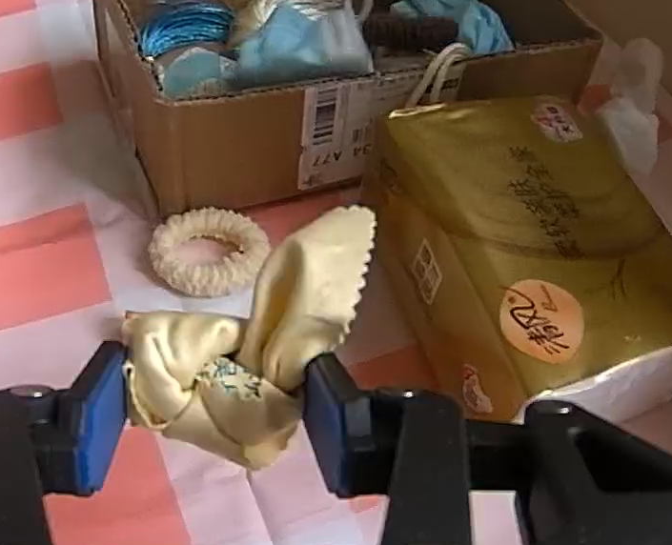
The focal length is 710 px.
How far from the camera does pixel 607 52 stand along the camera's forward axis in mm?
444

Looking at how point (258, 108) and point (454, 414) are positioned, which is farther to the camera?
point (258, 108)

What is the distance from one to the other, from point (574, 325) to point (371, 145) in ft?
0.430

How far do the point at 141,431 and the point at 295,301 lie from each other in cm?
12.9

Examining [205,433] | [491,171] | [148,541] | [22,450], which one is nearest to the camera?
[22,450]

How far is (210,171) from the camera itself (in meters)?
0.283

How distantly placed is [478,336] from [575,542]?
0.553ft

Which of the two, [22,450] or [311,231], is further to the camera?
[311,231]

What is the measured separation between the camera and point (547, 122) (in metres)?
0.288

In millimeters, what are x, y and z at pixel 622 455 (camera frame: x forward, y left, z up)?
(90, -40, -25)

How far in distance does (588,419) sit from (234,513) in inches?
6.45

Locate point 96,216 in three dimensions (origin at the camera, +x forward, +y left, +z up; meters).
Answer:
(0.302, 0.106, 0.024)

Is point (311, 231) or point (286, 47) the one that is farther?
point (286, 47)

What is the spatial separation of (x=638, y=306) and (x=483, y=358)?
59 millimetres

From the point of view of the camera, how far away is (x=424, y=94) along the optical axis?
0.298m

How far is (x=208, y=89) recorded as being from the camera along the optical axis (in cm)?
32.3

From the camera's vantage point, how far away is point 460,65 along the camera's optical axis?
0.975 feet

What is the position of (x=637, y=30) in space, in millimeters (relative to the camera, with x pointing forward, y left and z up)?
(436, -212, 157)

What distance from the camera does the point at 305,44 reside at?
0.981 feet

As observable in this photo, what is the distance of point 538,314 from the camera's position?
0.739 ft

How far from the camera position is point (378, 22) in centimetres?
34.0

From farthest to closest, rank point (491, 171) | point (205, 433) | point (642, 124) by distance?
point (642, 124) → point (491, 171) → point (205, 433)

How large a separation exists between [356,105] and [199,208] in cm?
7.9
